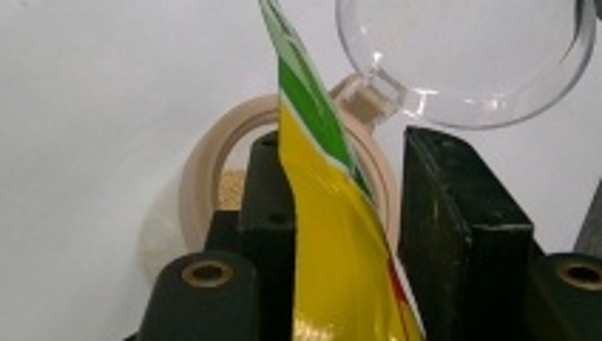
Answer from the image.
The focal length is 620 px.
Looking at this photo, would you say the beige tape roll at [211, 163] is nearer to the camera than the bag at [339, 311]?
No
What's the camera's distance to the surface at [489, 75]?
~20.2 centimeters
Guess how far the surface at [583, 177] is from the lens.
~40.1 centimeters
